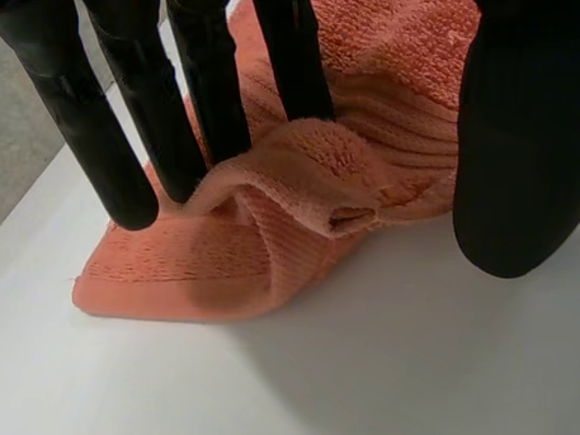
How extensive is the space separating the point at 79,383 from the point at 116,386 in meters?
0.030

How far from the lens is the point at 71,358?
0.216m

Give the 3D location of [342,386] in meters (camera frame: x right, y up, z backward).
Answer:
(0.012, -0.040, -0.117)

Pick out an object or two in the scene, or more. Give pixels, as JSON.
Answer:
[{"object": "towel", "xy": [309, 178]}]

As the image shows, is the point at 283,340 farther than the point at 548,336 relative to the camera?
Yes

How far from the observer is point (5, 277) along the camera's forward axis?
14.45 inches

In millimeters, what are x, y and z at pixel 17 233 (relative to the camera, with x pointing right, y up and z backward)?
(-235, -14, -424)

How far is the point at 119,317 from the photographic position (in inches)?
8.22

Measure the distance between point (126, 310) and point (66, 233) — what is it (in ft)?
0.493

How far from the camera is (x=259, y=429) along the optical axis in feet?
0.409

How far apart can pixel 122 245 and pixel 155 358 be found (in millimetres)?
68

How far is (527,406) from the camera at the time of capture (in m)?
0.089

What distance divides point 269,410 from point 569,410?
7.0cm

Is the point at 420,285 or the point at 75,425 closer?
the point at 420,285

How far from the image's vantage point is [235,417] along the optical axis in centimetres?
13.3

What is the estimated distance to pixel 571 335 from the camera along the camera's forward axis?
0.091 m

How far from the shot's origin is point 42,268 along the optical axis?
318 millimetres
